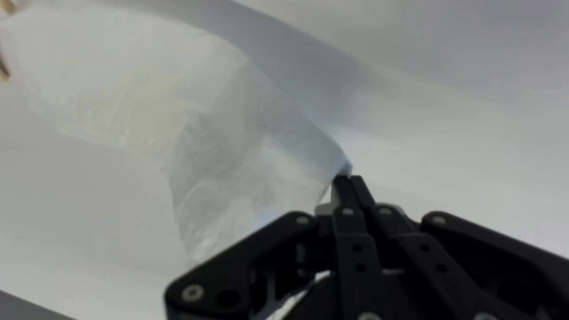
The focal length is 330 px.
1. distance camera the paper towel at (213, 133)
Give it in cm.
About 19.7 centimetres
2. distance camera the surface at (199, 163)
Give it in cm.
About 20.7 centimetres
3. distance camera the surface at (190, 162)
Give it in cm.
About 20.9 centimetres
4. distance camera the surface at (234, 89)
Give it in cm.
About 18.4 centimetres
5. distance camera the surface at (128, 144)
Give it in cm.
About 21.8 centimetres
